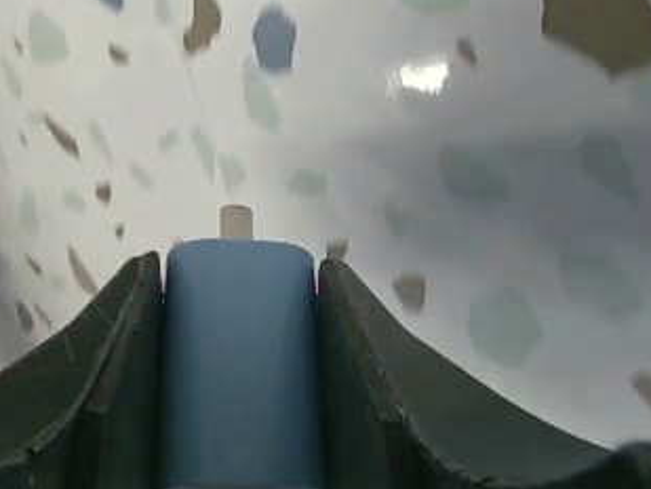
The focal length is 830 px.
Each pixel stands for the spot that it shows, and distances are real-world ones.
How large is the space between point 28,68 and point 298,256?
14.6 centimetres

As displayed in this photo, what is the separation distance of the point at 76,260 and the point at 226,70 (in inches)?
5.01

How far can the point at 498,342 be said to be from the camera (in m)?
0.18

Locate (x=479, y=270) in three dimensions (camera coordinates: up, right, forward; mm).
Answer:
(-5, 31, 172)

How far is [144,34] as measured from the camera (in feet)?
0.66

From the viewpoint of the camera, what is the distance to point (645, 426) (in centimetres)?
16.5

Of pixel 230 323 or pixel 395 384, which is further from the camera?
pixel 230 323

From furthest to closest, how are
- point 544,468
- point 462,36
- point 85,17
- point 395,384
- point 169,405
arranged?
point 85,17
point 462,36
point 169,405
point 395,384
point 544,468

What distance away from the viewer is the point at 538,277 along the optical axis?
0.535 feet

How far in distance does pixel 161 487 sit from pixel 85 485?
5.6 centimetres

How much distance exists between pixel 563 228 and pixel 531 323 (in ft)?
0.08

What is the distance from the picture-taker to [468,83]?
0.492 ft

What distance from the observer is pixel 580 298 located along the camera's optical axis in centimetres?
15.9

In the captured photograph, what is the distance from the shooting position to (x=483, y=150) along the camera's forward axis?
0.16 m

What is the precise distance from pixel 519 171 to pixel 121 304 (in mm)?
77

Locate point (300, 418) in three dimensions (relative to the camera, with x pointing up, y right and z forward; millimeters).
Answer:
(-26, -4, 126)

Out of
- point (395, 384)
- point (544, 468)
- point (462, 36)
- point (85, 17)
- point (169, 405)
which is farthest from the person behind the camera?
point (85, 17)

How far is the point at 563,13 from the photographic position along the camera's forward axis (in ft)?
0.43

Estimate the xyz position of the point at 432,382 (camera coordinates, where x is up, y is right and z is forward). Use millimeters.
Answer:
(-15, 11, 92)

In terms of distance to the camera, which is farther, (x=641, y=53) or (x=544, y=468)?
(x=641, y=53)

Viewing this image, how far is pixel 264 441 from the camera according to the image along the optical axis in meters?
0.12
